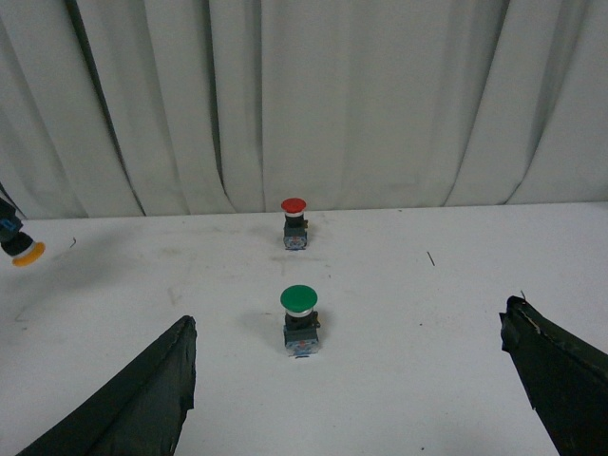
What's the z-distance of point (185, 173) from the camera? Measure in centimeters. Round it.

It's roughly 65 centimeters from the lens.

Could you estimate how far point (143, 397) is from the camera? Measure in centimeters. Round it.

Estimated at 7 centimeters.

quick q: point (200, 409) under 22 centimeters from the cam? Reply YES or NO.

NO

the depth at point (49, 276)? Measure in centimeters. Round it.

Roughly 57 centimeters.

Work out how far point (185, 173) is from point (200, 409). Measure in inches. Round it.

Best guess: 16 inches.

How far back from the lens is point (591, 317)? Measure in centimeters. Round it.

I'd say 46 centimeters.

